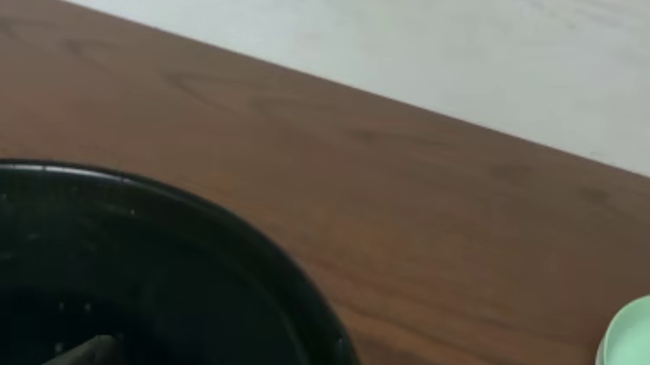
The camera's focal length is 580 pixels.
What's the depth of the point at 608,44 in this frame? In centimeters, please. approximately 51 centimeters
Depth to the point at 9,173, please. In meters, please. approximately 0.38 meters
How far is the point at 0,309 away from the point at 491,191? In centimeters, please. approximately 36 centimeters
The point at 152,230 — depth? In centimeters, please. approximately 37 centimeters
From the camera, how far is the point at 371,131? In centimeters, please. approximately 55 centimeters
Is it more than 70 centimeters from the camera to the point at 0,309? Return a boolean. false
